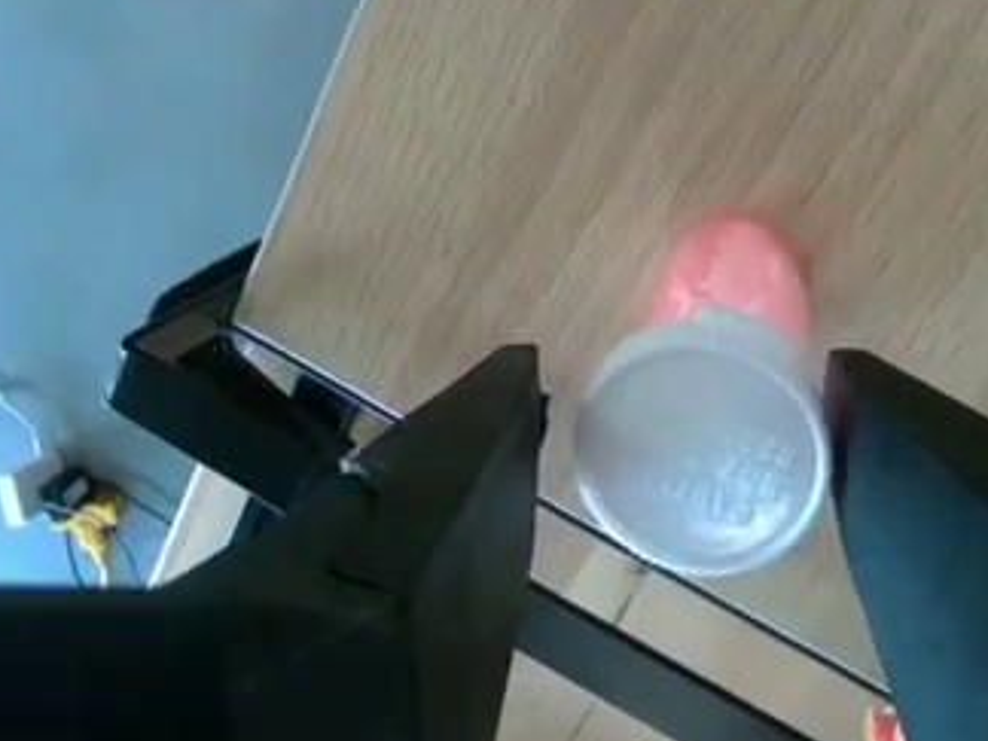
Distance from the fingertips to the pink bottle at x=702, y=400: 0.007m.
